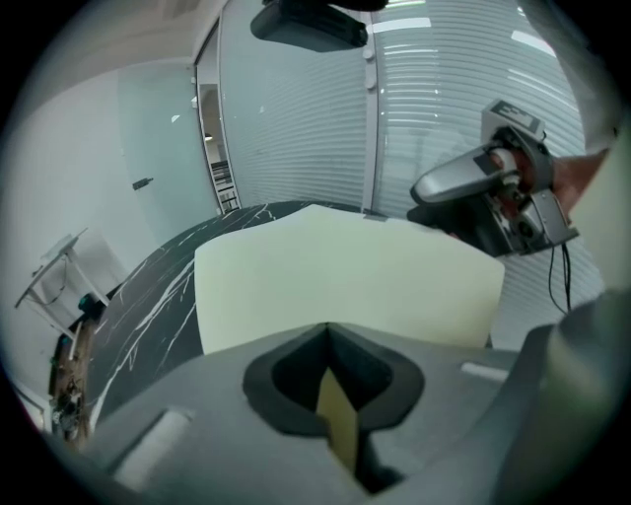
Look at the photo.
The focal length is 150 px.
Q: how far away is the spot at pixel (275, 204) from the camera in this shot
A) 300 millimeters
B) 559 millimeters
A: B) 559 millimeters
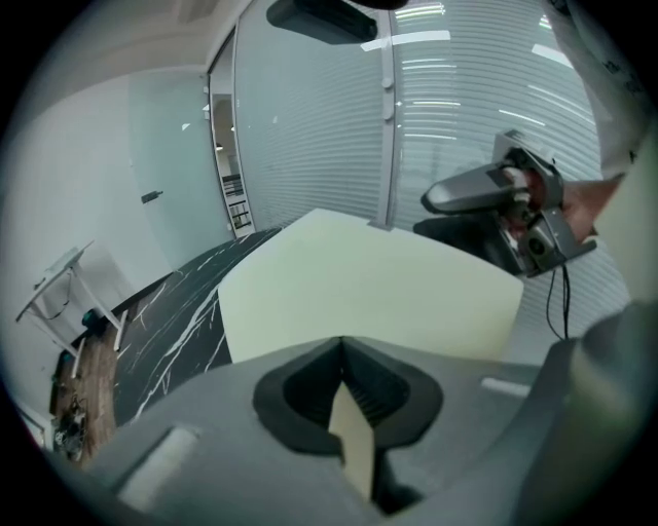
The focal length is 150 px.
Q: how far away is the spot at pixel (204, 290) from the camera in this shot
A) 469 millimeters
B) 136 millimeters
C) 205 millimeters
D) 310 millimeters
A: D) 310 millimeters
